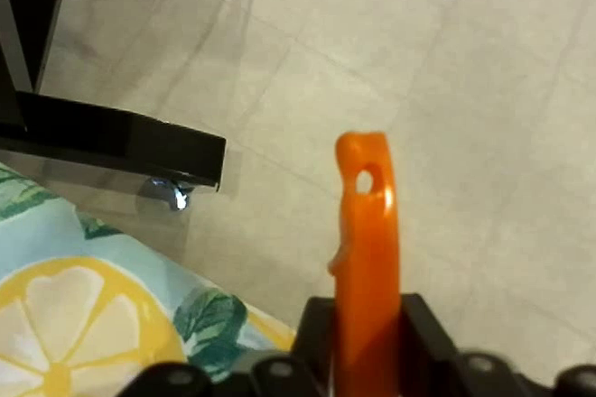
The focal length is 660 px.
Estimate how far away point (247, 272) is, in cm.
103.3
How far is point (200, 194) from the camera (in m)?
1.060
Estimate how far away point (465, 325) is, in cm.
106.3
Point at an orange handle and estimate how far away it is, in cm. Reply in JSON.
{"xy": [366, 264], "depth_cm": 15.9}
